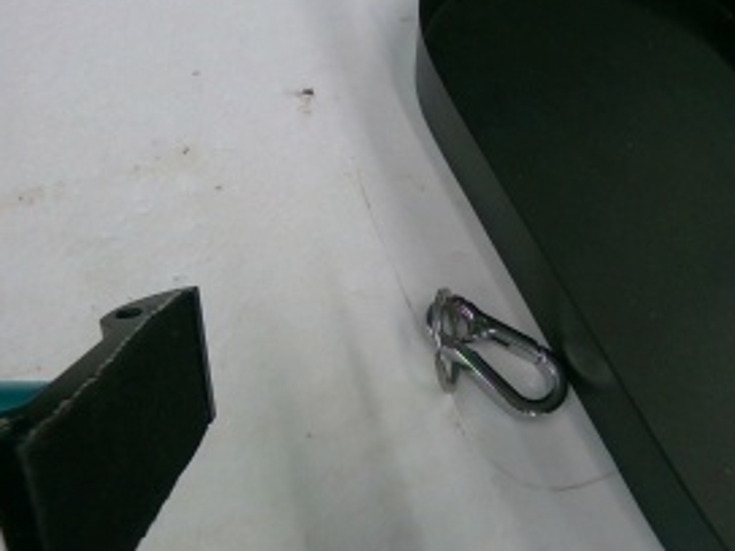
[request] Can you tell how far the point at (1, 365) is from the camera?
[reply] Around 7.1 inches
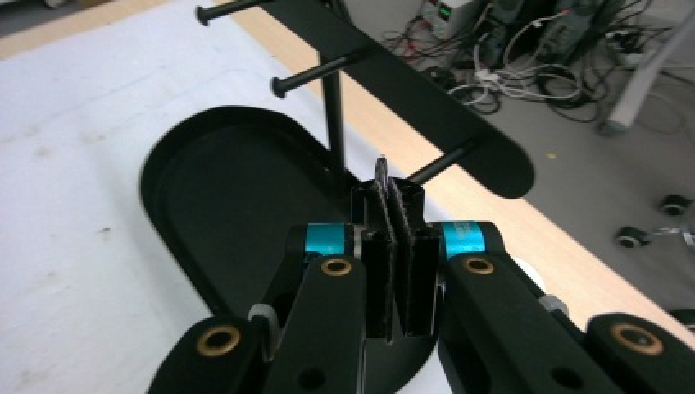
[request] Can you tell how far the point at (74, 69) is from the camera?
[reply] Around 16.5 inches
